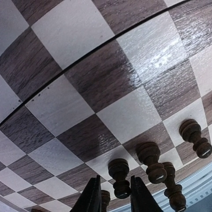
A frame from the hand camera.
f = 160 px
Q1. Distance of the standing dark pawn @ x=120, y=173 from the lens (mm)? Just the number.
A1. 99

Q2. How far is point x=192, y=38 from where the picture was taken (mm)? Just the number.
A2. 70

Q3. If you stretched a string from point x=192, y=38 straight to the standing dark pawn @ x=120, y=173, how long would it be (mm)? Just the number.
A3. 95

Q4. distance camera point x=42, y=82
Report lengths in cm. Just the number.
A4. 7.7

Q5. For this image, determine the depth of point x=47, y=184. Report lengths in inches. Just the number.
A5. 4.7

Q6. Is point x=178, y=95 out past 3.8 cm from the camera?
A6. yes

